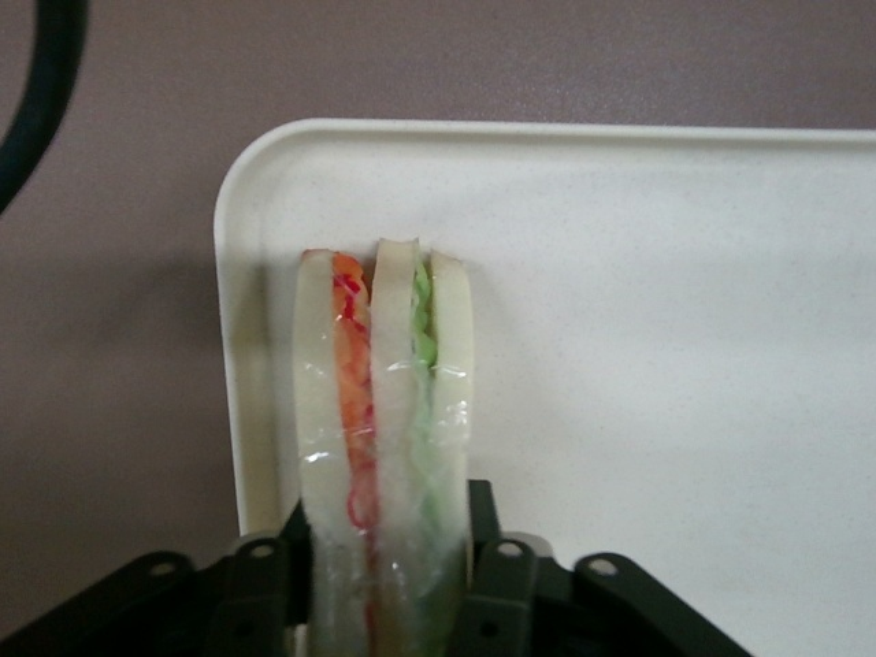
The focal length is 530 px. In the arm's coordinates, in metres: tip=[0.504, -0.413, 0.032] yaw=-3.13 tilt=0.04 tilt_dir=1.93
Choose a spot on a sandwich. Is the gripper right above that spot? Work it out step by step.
Sandwich: pixel (389, 411)
Going straight down, the gripper lands at: (402, 505)
Error right in the picture: about -0.001 m
Error up in the picture: about 0.041 m
Picture right, in the arm's axes = (cos(yaw), sin(yaw)) = (cos(-3.13), sin(-3.13)) = (-1.000, -0.012)
Picture up, in the arm's axes = (-sin(yaw), cos(yaw)) = (0.012, -1.000)
Move = error right * picture right + error up * picture up = -0.001 * (-1.000, -0.012) + 0.041 * (0.012, -1.000) = (0.001, -0.041) m
Goal = tip + move = (0.504, -0.413) + (0.001, -0.041) = (0.505, -0.454) m
Distance to move = sqrt(0.001^2 + (-0.041)^2) = 0.041 m
Lined up (within 0.02 m)? 0.041 >= 0.02, so no
